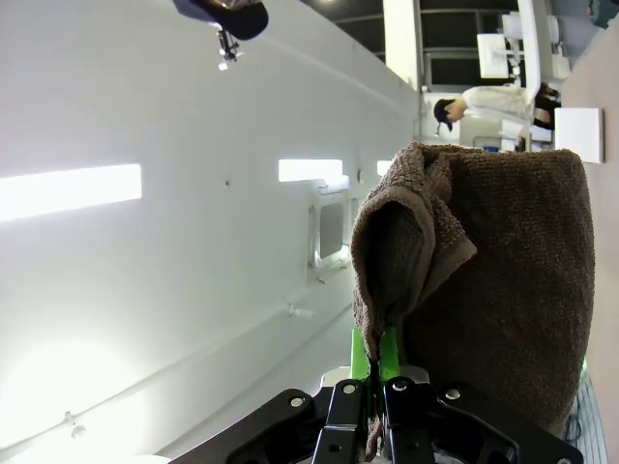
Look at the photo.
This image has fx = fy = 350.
**Question:** Hey, which is nearer the camera, the brown cloth located at <504, 271> or point <280, 66>?
**Answer:** brown cloth located at <504, 271>

**Question:** How much is the distance from the brown cloth located at <504, 271> to point <160, 155> in m? Just the number.
**Answer:** 1.84

**Question:** In the actual world, point <300, 118> is how far from point <575, 253> in m? Just the number.
**Answer:** 2.82

**Question:** If you measured straight from point <564, 286> to point <84, 126> with a ruler, what would you get in m? Just the number.
**Answer:** 1.72

**Question:** Q: distance between point <280, 66> and point <500, 44> in m? Just the number.
**Answer:** 3.33

**Question:** From the camera's point of view, which is nearer: point <300, 118> or point <564, 286>?
**Answer:** point <564, 286>

**Question:** How far away from the viewer does point <84, 126> sit in m? Just the number.
**Answer:** 1.32

